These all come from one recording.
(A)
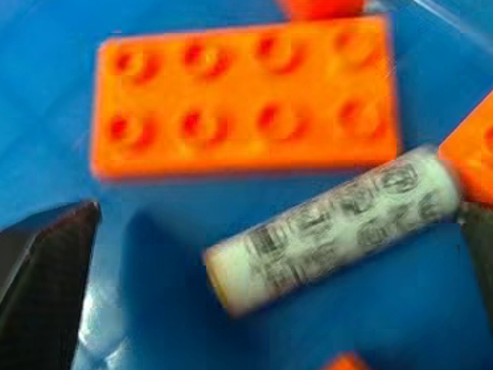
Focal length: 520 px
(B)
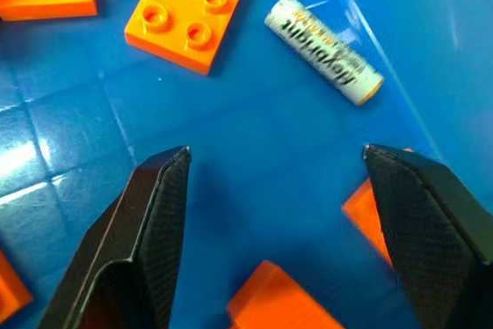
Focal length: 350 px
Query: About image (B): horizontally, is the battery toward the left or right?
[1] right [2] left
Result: 1
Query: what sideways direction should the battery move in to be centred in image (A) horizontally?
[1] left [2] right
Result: 1
